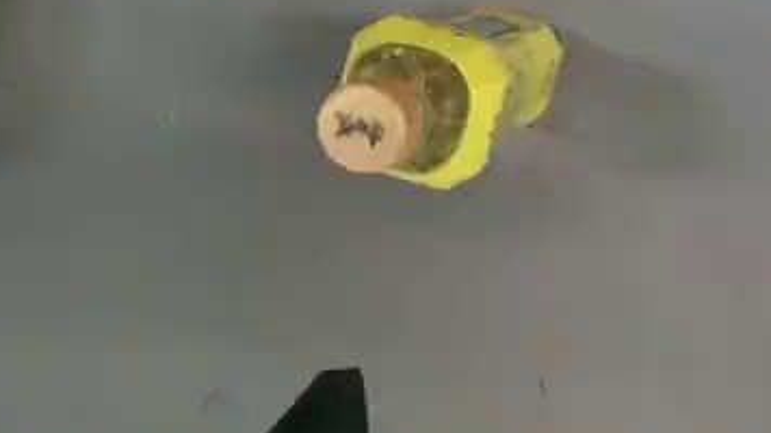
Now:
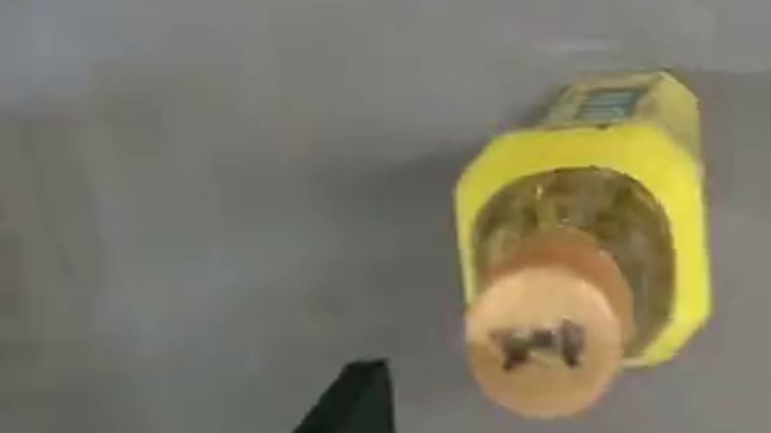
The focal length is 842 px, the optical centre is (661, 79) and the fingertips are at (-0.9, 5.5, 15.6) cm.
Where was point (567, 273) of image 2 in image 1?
[391, 100]
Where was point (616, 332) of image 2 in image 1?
[400, 143]
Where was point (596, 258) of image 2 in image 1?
[412, 100]
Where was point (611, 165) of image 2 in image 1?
[451, 58]
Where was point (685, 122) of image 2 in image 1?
[534, 60]
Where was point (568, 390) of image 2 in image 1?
[362, 160]
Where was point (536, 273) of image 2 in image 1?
[376, 92]
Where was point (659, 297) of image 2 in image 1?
[445, 145]
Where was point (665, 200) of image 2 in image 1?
[474, 92]
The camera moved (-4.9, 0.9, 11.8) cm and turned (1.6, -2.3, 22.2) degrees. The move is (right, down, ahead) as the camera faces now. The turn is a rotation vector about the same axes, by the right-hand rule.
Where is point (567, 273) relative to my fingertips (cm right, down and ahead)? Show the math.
Match in image 1: (391, 100)
Lens distortion: small
Corrected for the turn = (391, 100) rotated by (-1.6, 2.3, -22.2) degrees = (458, 216)
Disparity in x = 458 − 567 = -109 px
Pixels from centre = 458 − 661 = -203 px
Depth = (focal length × move right − pixels from centre × move ahead) / disparity = (842 × (-4.9) − (-203) × 11.8) / (-109) = (-4125.8 − (-2395.4)) / (-109) = -1730.4 / (-109) = 15.9 cm
Right of the camera = (x − centre x) × depth / focal length = (567 − 661) × 15.9 / 842 = -1.8 cm
Down from the camera = (y − centre y) × depth / focal length = (273 − 79) × 15.9 / 842 = 3.7 cm
Offset = (right, down, depth) − fingertips = (-1.8, 3.7, 15.9) − (-0.9, 5.5, 15.6) = (-0.9, -1.8, 0.3) cm
Between the fingers? maybe
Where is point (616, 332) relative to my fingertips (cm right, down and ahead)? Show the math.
Match in image 1: (400, 143)
Lens distortion: small
Corrected for the turn = (400, 143) rotated by (-1.6, 2.3, -22.2) degrees = (482, 252)
Disparity in x = 482 − 616 = -134 px
Pixels from centre = 482 − 661 = -179 px
Depth = (focal length × move right − pixels from centre × move ahead) / disparity = (842 × (-4.9) − (-179) × 11.8) / (-134) = (-4125.8 − (-2112.2)) / (-134) = -2013.6 / (-134) = 15.0 cm
Right of the camera = (x − centre x) × depth / focal length = (616 − 661) × 15.0 / 842 = -0.8 cm
Down from the camera = (y − centre y) × depth / focal length = (332 − 79) × 15.0 / 842 = 4.5 cm
Offset = (right, down, depth) − fingertips = (-0.8, 4.5, 15.0) − (-0.9, 5.5, 15.6) = (0.1, -1.0, -0.6) cm
Between the fingers? yes
